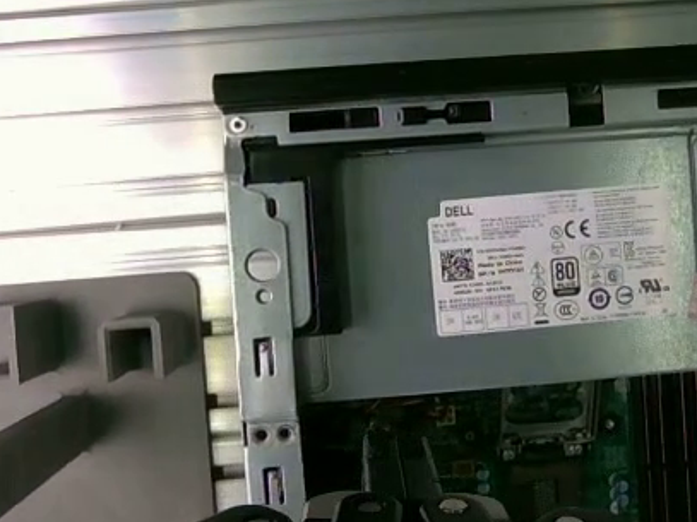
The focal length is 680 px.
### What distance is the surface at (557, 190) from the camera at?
about 8.4 in

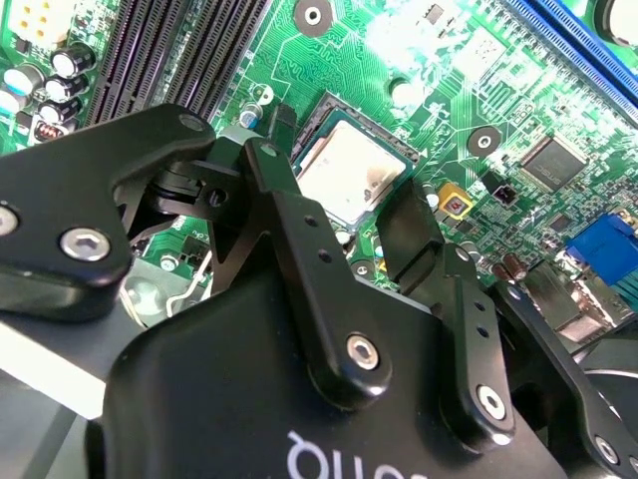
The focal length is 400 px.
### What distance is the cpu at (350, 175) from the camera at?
about 5.7 in

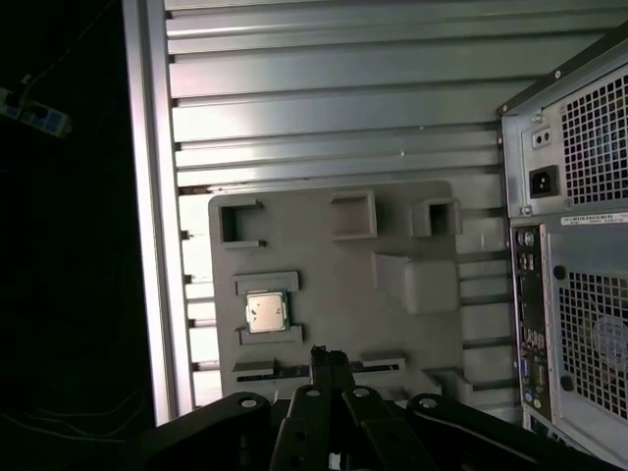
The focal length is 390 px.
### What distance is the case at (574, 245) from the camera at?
about 10.4 in

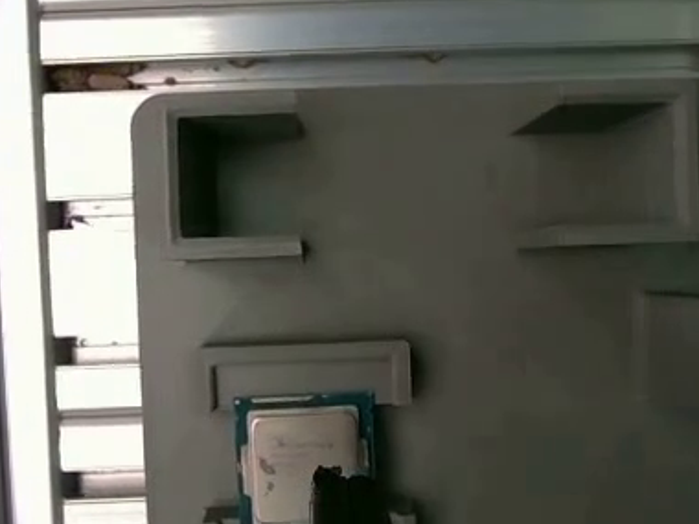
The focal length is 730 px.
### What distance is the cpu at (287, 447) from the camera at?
about 7.6 in

